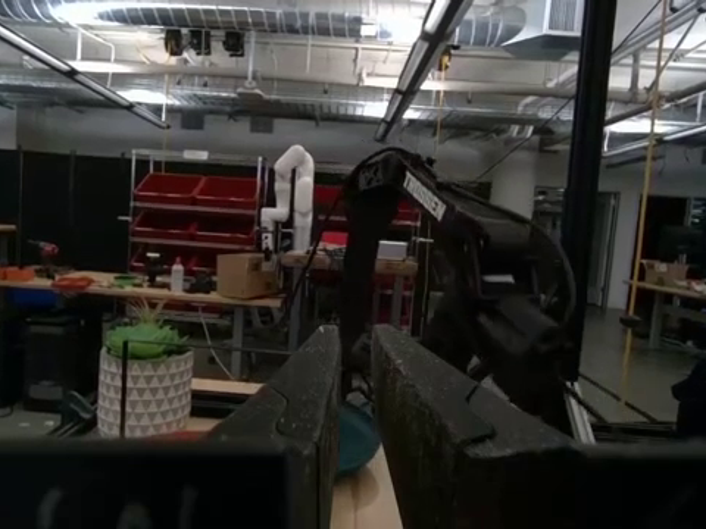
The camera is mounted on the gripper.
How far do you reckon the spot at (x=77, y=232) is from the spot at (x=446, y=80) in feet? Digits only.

10.8

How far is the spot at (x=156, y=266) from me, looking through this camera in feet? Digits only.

10.3

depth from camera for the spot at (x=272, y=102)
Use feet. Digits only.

15.1

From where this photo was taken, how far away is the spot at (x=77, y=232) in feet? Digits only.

11.8

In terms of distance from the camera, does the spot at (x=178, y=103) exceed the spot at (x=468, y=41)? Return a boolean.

True

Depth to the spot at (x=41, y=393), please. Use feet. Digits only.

8.1

